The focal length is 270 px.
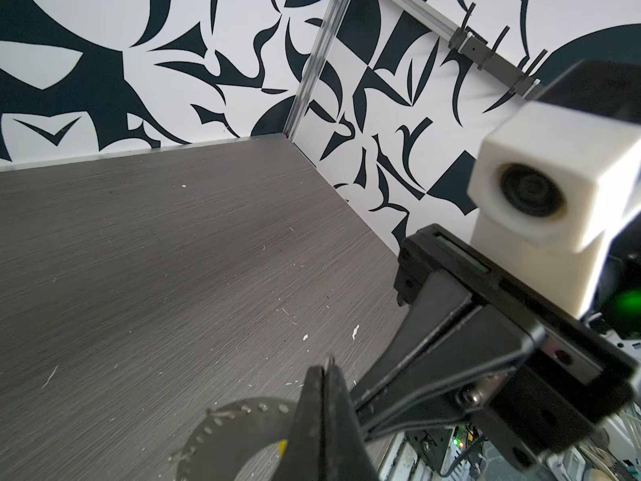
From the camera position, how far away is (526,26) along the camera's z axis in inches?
19.38

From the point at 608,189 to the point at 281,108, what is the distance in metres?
0.88

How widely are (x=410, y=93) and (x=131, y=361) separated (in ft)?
2.45

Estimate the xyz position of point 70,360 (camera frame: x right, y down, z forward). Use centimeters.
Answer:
(-31.0, 13.8, 34.0)

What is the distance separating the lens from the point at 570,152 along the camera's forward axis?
6.5cm

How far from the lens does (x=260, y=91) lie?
0.73m

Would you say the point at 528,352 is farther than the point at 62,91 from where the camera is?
No

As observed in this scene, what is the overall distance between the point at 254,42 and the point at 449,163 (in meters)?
0.54

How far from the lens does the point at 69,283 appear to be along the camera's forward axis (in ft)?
1.26

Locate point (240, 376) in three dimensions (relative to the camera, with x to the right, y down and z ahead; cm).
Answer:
(-12.1, 19.0, 41.2)

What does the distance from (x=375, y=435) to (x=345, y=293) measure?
486 mm

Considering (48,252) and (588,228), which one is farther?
(48,252)

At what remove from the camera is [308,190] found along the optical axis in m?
0.76

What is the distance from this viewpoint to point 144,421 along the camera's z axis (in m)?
0.34

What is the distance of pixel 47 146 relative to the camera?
48.2cm

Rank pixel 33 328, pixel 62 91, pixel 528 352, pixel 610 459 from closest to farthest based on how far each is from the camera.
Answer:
pixel 528 352 < pixel 33 328 < pixel 62 91 < pixel 610 459

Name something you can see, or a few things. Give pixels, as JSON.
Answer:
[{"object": "dotted grey hoop", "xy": [219, 420]}]

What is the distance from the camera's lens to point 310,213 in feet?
2.31
